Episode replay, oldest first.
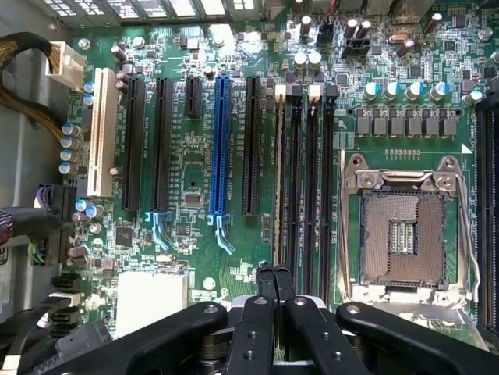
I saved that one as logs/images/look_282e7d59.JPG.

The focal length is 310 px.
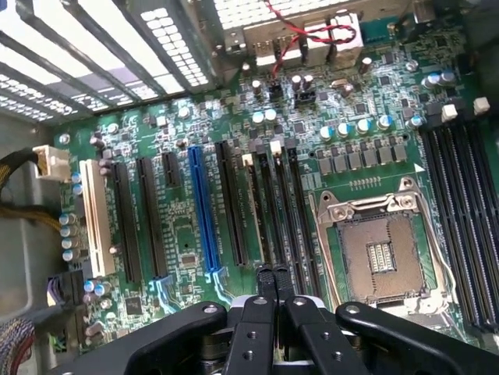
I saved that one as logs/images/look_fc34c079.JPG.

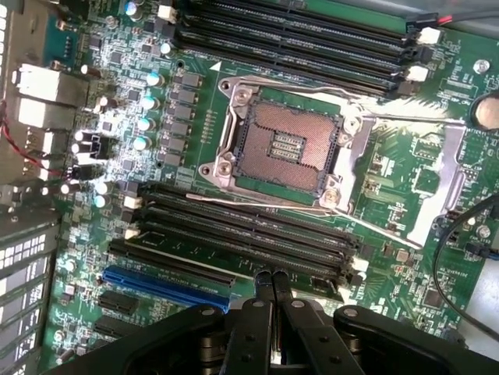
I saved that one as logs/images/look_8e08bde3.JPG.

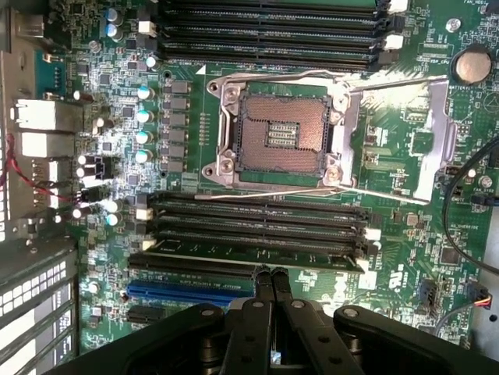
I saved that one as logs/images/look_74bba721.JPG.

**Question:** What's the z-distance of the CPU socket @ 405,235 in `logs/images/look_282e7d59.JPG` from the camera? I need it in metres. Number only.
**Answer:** 0.189

